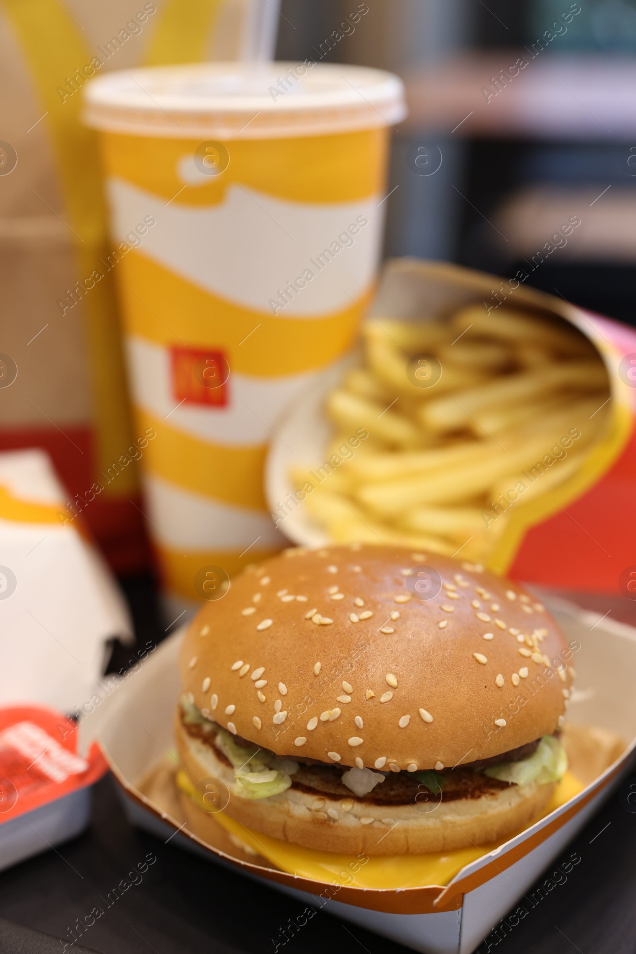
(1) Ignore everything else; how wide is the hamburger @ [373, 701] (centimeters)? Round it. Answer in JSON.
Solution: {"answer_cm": 9}
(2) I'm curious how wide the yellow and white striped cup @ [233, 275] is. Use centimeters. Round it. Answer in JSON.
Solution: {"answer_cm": 8}
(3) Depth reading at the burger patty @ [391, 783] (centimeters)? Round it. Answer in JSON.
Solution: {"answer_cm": 30}
